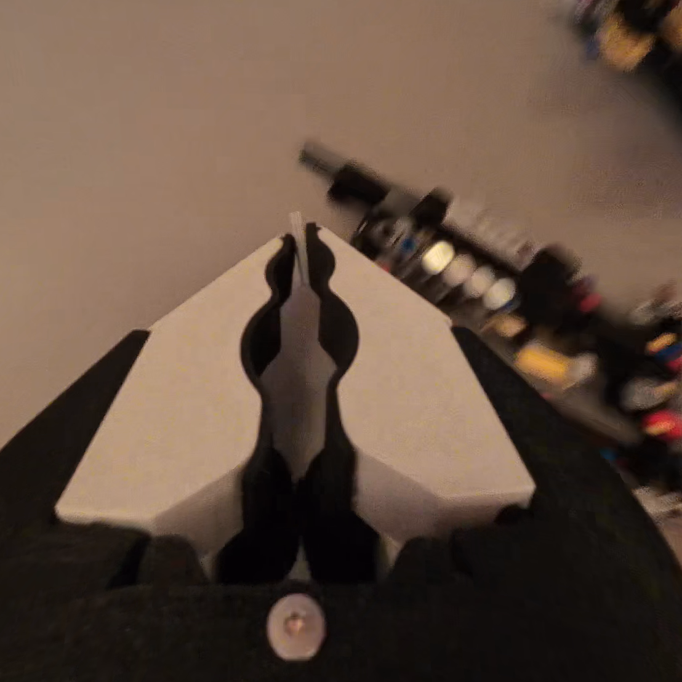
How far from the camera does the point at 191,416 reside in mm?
78

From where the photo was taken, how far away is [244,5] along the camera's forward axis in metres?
0.190

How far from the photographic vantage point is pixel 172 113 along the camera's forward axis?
6.67 inches

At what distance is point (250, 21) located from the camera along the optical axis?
0.190 meters

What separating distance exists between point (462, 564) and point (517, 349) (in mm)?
153

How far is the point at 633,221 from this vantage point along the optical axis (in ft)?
0.839

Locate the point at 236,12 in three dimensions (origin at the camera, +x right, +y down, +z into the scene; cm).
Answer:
(-4.4, -13.6, 18.8)

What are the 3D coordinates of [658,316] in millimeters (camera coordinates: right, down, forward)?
(133, -12, 221)

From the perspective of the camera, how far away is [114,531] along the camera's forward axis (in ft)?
0.209

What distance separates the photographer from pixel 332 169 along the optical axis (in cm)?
18.7

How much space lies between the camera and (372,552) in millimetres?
165

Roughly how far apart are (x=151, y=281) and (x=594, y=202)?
8.41 inches

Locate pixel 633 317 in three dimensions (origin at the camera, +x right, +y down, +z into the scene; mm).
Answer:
(128, -12, 230)

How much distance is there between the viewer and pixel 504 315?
0.180m
